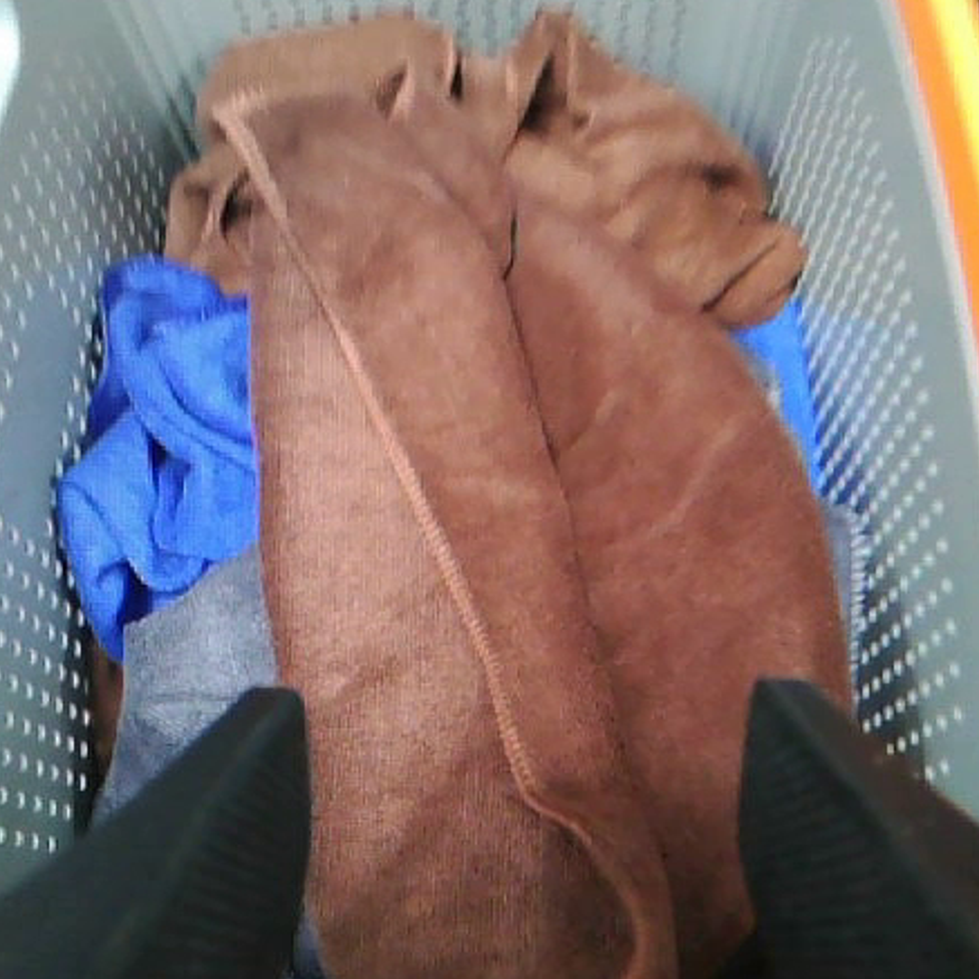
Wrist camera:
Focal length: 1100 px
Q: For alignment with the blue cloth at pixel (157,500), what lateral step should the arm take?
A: 11.1 centimeters to the left or so.
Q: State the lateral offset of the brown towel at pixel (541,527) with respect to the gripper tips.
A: Just about 0.9 centimeters to the right.
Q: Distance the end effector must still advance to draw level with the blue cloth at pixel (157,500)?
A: About 22.5 centimeters.
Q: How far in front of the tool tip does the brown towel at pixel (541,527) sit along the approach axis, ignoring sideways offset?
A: About 19.6 centimeters.
